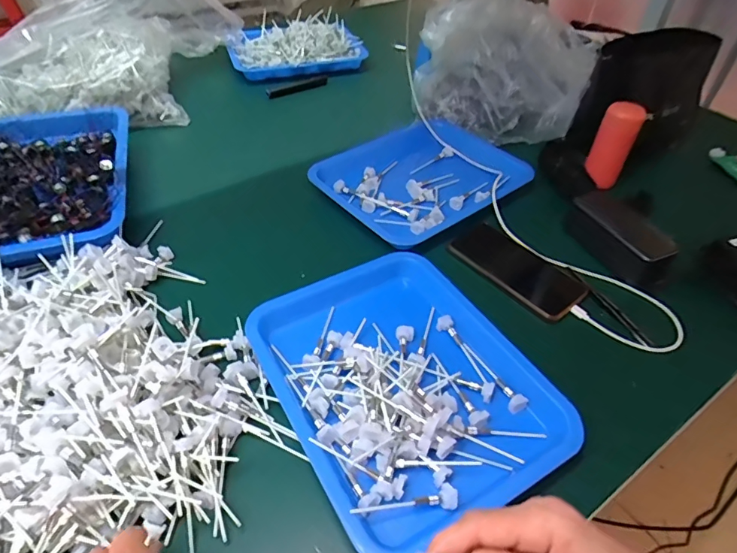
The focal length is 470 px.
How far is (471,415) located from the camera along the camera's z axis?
43.2cm

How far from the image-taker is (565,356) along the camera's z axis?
0.519 meters

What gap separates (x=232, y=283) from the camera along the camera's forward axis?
86.2 cm

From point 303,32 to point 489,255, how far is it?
70.6cm

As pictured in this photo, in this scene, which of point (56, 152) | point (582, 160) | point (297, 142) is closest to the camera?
point (56, 152)

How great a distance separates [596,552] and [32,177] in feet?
2.380

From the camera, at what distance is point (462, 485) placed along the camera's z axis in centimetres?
39.2

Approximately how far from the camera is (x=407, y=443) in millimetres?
397

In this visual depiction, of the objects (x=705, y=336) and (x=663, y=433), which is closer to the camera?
(x=663, y=433)

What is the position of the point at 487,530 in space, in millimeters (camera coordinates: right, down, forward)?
(64, 135, 250)

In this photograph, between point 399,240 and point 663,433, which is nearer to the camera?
point 663,433

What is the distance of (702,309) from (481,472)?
0.351 m

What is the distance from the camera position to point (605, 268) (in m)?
0.593

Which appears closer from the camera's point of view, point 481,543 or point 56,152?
point 481,543

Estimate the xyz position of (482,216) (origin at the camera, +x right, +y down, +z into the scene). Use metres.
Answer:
(0.157, -0.082, 0.645)

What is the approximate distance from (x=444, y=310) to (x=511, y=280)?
0.420 feet

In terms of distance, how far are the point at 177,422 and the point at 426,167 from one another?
1.804 feet

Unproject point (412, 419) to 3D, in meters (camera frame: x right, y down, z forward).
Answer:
(0.038, 0.122, 0.400)

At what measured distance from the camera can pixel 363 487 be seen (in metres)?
0.387

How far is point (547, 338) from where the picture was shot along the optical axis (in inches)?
20.96

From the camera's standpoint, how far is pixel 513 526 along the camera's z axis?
0.248 m

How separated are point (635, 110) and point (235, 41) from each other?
2.712 ft

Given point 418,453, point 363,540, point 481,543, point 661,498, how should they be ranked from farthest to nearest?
1. point 661,498
2. point 418,453
3. point 363,540
4. point 481,543
